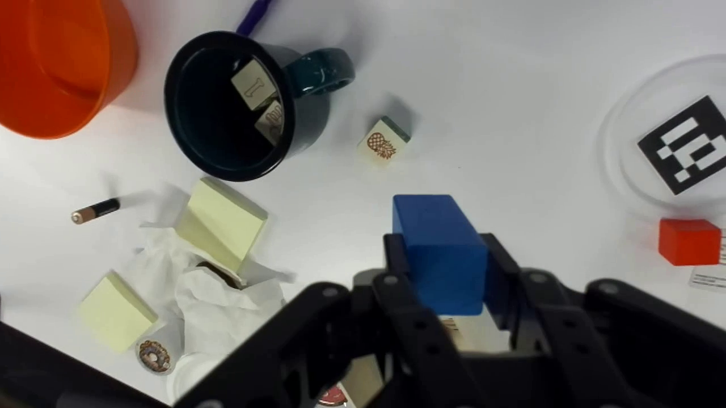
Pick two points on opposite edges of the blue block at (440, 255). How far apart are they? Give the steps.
True size ~ 2.9 cm
Opposite edges: (406, 255), (486, 255)
Size in the image = 486 - 406 = 80 px
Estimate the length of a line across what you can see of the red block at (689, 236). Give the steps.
True size ~ 3.6 cm
Opposite edges: (689, 265), (690, 219)
Size in the image = sqrt((690 - 689)**2 + (265 - 219)**2) = 46 px
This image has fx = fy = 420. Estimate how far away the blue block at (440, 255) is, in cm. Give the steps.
Depth = focal length * true size / size in the image = 420 * 2.9 / 80 = 15.2 cm
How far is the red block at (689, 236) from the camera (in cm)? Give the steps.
Depth = focal length * true size / size in the image = 420 * 3.6 / 46 = 32.9 cm
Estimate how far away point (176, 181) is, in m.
0.437
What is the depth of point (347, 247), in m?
0.419
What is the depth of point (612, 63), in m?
0.315
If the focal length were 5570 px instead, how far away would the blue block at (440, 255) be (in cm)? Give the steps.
Depth = focal length * true size / size in the image = 5570 * 2.9 / 80 = 201.9 cm
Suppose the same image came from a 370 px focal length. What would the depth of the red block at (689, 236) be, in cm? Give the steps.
Depth = focal length * true size / size in the image = 370 * 3.6 / 46 = 29.0 cm
